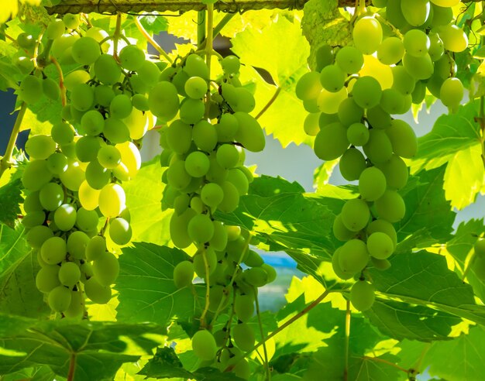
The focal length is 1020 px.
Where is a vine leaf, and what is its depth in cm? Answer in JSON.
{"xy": [152, 286], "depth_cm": 74.5}
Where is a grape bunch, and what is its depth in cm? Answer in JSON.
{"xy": [211, 191], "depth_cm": 58.7}
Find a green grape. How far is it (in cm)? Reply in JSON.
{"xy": [249, 132], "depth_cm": 60.7}
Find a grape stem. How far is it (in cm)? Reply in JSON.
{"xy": [152, 40], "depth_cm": 74.4}
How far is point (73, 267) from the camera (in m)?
0.64
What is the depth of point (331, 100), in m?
0.58
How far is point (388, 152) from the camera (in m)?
0.57
